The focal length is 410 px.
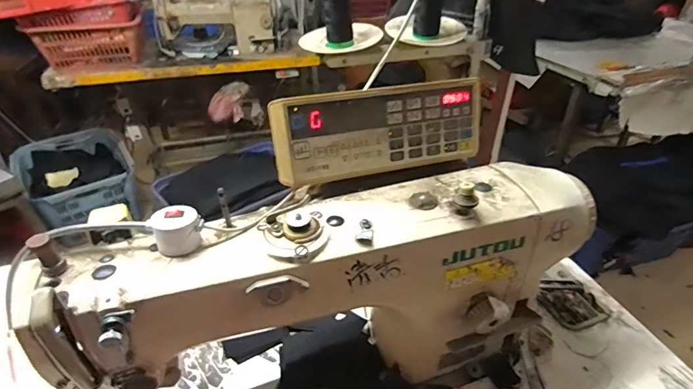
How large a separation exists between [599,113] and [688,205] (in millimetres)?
974

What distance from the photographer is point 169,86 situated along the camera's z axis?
232.7cm

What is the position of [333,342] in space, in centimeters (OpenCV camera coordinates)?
(-1.6, 19.1, 52.1)

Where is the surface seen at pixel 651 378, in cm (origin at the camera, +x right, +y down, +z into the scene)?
(38.1, 22.9, 48.7)

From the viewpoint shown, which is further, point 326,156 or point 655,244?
point 655,244

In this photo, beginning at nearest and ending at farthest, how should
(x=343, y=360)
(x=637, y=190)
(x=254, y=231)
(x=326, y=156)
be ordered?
(x=254, y=231) < (x=326, y=156) < (x=343, y=360) < (x=637, y=190)

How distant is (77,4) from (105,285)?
1.371 m

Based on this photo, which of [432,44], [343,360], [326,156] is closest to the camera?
[326,156]

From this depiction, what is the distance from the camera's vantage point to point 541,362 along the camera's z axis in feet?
1.665

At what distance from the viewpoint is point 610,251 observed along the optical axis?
147.8 centimetres

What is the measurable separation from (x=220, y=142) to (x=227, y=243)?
1732 mm

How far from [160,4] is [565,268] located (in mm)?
1525

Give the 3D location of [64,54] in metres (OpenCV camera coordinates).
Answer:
(-0.920, -0.455, 1.396)

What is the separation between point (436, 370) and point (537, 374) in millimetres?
130

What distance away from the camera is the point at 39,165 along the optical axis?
1.883 metres

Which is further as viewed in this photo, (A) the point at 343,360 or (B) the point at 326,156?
(A) the point at 343,360

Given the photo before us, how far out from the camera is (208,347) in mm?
532

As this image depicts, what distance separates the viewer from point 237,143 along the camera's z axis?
2008mm

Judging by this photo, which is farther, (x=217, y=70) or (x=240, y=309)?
(x=217, y=70)

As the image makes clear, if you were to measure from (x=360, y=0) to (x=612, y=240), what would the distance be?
1.756 meters

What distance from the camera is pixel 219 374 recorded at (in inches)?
19.82

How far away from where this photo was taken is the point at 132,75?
148.4 cm

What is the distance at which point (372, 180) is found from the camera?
1.408 feet
